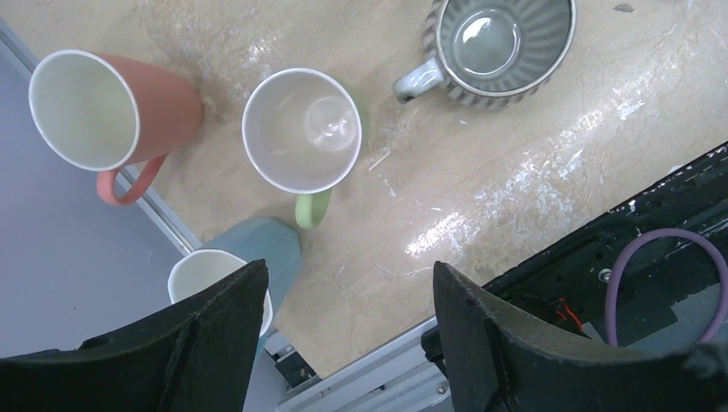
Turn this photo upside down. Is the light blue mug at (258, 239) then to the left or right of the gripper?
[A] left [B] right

B

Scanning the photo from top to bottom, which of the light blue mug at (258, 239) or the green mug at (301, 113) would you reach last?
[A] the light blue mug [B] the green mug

A

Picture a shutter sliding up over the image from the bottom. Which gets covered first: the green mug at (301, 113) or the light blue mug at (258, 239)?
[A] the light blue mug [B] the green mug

A

